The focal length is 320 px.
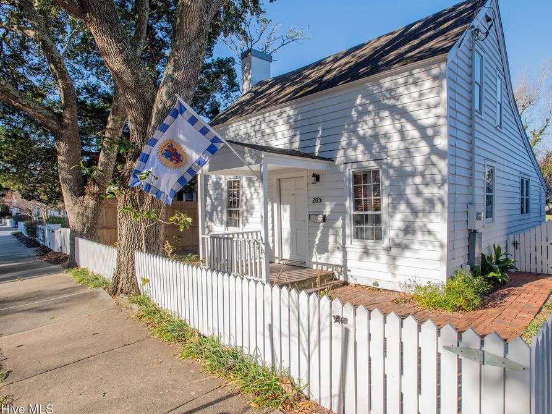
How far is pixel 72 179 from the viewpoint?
36.7ft

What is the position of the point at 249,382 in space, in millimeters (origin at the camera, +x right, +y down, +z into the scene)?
(-265, 1792, 3280)

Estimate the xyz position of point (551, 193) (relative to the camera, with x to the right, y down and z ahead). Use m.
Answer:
(21.46, -1.03, 23.77)

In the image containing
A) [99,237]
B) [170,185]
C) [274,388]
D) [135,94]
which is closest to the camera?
[274,388]

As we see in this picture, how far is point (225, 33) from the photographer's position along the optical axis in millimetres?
14696

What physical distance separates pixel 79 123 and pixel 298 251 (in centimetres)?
1258

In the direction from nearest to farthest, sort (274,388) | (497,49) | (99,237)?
(274,388) → (497,49) → (99,237)

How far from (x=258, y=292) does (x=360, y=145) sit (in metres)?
4.58

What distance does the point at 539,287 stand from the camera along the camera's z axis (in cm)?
650

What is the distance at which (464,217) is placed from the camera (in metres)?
6.46

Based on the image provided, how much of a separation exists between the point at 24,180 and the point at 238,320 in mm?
16825

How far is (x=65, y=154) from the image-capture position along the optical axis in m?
11.0

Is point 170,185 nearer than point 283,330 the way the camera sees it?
No

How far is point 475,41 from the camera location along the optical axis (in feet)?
23.0

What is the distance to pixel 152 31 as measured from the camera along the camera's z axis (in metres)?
13.0

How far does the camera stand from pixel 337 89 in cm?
745

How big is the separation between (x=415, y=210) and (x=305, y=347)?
13.6ft

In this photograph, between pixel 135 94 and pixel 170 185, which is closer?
pixel 170 185

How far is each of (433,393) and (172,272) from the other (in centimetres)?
423

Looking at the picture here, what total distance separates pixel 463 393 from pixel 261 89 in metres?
11.6

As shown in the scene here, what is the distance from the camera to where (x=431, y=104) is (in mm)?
5899

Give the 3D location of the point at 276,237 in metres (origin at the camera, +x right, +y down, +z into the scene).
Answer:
(0.02, 0.85, 8.84)

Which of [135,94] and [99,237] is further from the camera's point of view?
[99,237]
